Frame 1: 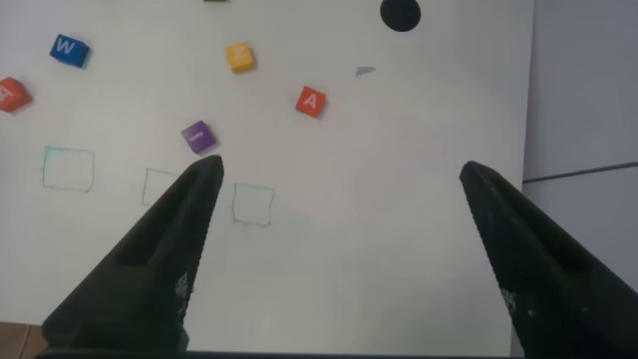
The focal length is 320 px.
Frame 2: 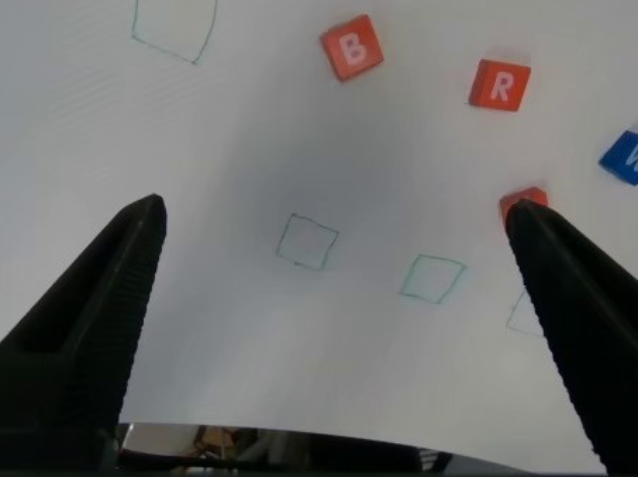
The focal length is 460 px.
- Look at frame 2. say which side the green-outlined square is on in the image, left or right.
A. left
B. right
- B
